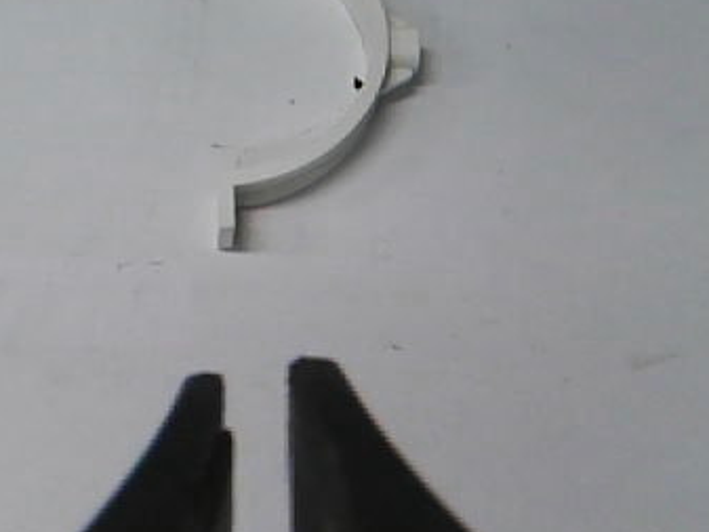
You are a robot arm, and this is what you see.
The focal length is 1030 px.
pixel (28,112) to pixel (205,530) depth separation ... 26.7 cm
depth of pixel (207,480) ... 9.8 cm
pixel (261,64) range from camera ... 38.3 cm
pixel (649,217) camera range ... 37.6 cm
